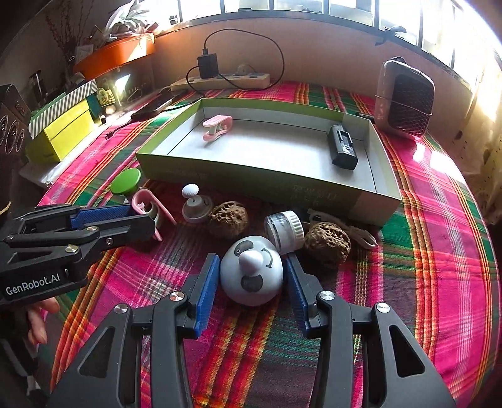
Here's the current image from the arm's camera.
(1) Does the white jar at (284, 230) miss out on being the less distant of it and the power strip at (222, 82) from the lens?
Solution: No.
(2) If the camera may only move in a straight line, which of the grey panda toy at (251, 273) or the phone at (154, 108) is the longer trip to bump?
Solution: The phone.
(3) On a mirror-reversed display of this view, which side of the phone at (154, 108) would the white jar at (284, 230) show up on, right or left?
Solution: Left.
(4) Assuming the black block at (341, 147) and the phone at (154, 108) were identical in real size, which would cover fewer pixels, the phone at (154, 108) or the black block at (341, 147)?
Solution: The phone.
